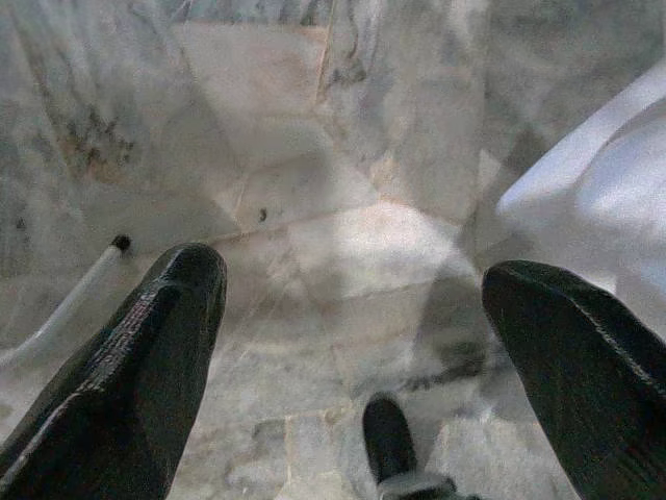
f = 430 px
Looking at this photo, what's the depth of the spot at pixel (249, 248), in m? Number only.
0.705
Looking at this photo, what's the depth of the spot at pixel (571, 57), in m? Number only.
0.754
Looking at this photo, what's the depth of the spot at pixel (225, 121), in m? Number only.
0.766
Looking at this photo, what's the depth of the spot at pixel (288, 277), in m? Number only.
0.688
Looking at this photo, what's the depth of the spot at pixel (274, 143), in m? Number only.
0.746
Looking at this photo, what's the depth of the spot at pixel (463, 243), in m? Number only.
0.676
